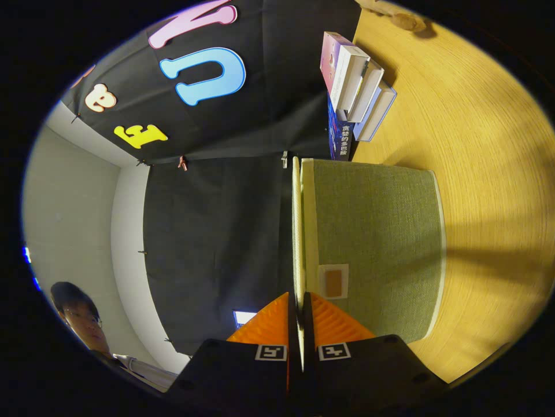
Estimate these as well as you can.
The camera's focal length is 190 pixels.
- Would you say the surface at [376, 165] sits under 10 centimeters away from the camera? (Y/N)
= N.
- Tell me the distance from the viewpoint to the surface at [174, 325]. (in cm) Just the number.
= 102.6
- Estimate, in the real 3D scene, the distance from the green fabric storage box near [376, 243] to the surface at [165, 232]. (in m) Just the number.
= 1.368
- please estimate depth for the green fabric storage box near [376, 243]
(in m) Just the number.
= 0.164
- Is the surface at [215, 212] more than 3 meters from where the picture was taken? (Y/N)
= N.
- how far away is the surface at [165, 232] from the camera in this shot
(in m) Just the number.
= 1.182
